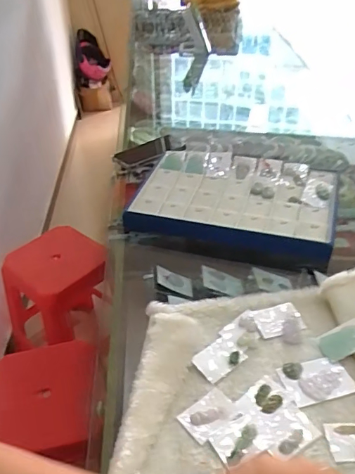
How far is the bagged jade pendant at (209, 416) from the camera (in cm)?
53.1
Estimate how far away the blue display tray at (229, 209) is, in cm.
85.8
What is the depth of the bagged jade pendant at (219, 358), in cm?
58.7
